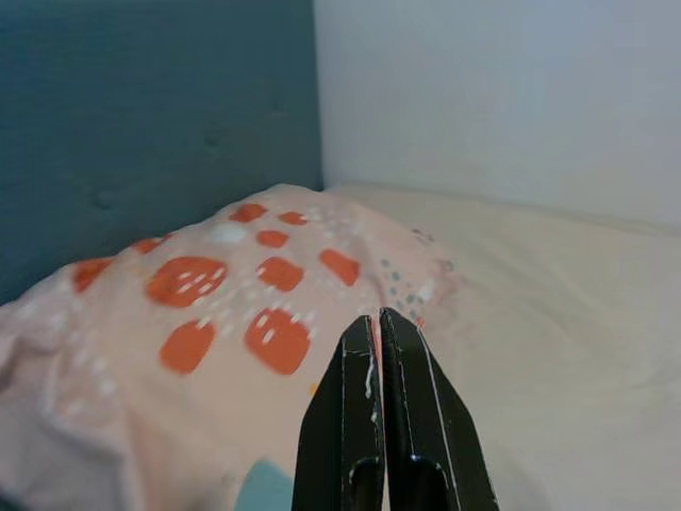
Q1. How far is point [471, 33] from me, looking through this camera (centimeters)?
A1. 86.9 cm.

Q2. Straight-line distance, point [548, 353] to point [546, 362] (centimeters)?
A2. 2.0 cm.

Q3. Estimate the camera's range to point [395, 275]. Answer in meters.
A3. 0.609 m.

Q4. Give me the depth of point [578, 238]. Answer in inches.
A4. 35.4 in.

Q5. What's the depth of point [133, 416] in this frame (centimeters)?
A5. 34.8 cm.

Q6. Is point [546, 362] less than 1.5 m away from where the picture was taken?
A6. Yep.

